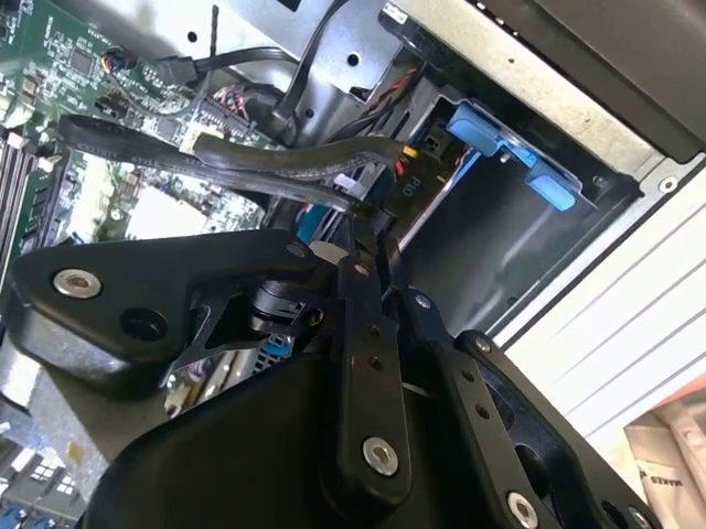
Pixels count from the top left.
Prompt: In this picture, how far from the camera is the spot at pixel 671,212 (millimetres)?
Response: Roughly 307 mm.

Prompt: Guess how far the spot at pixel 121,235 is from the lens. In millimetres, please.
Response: Roughly 315 mm.

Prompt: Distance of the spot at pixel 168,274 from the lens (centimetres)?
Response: Roughly 8.1 cm.

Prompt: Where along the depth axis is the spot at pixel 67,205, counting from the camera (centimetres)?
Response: Roughly 30.6 cm.

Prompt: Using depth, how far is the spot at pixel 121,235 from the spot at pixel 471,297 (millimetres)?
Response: Roughly 253 mm.

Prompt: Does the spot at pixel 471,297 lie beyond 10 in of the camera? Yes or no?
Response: No.

